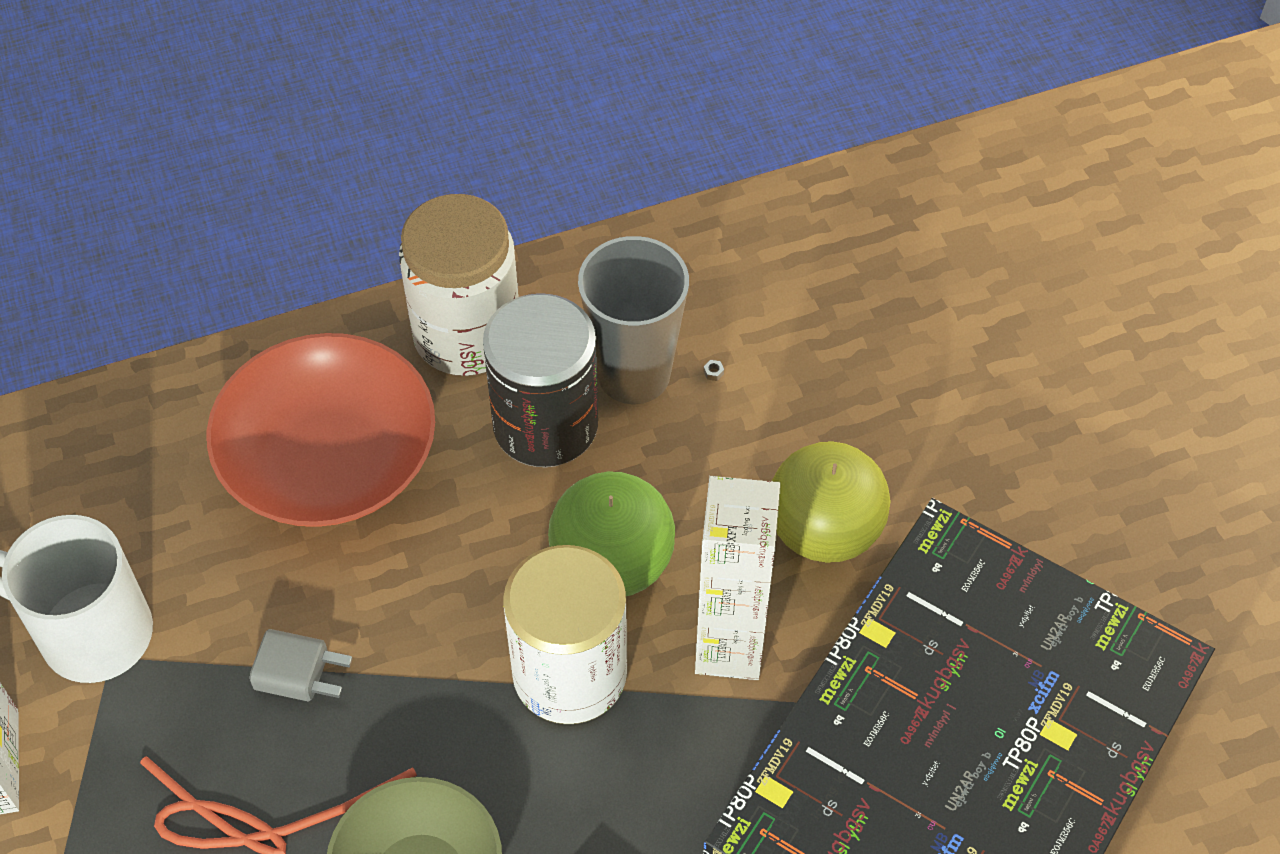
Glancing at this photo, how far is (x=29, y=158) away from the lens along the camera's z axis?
237.3cm

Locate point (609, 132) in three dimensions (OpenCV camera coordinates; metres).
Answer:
(-0.038, -0.362, 2.395)

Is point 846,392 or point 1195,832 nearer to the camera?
point 1195,832

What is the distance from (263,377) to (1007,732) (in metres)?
0.563

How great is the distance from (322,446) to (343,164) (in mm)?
1074

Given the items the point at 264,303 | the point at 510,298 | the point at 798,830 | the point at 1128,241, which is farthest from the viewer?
the point at 264,303

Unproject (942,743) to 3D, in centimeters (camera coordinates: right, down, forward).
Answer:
(18.4, 19.3, 118.6)

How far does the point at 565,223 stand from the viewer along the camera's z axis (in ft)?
7.609

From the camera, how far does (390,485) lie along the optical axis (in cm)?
132.7

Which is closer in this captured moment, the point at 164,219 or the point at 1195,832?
the point at 1195,832

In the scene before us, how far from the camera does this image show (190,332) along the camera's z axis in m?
2.234

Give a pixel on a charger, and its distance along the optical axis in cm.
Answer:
[294,666], 124.3 cm

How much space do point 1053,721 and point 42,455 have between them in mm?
708

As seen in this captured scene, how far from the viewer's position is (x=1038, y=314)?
1.422 metres

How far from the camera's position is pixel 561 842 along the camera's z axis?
1205 mm

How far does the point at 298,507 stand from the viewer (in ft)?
4.346

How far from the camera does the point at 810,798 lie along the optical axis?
116.7 cm

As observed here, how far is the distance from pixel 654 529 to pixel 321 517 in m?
0.233
